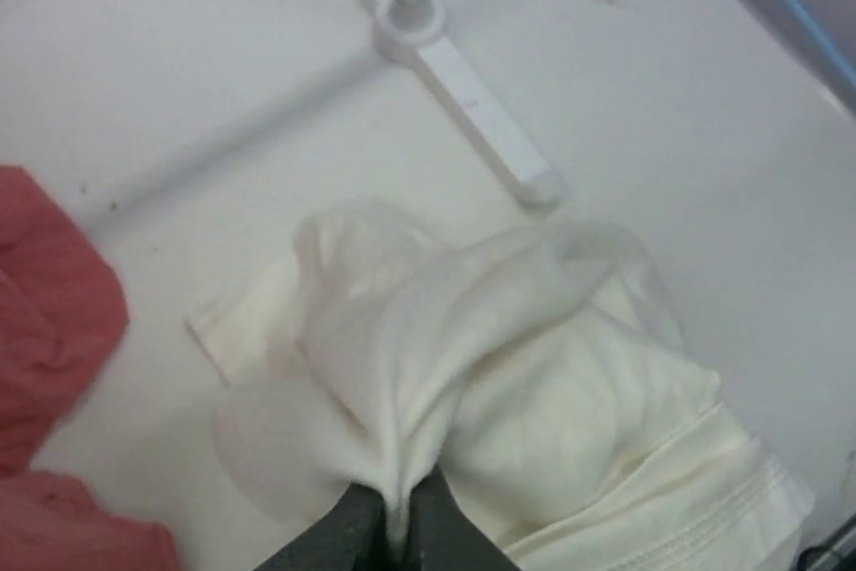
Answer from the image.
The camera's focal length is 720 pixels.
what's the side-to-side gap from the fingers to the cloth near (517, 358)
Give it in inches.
1.1 to the right
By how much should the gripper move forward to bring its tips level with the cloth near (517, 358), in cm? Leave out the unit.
3.2
